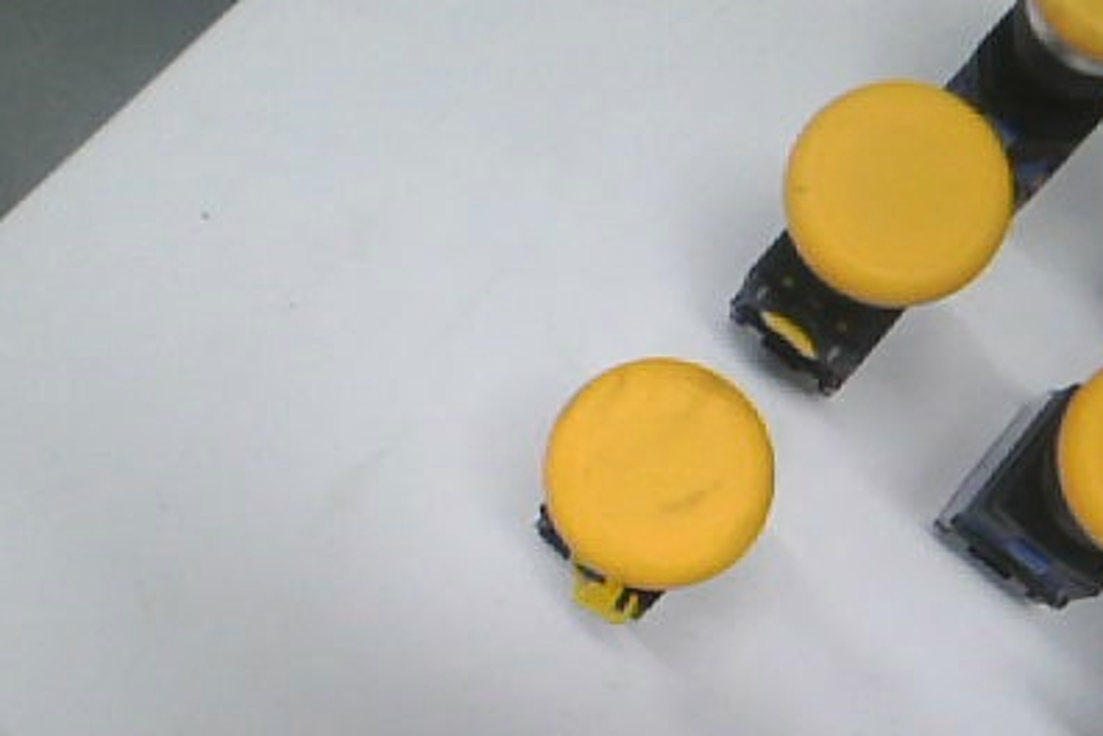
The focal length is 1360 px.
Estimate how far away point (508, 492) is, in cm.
29.4
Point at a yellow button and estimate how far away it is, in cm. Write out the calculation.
Location: (898, 190)
Edges: (786, 193), (1012, 193)
Span in the image = 1012 - 786 = 226 px
Physical span: about 3.8 cm
Distance = focal length * physical span / span in the image = 1360 * 3.8 / 226 = 22.9 cm
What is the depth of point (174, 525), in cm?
29.0
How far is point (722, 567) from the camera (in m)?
0.22
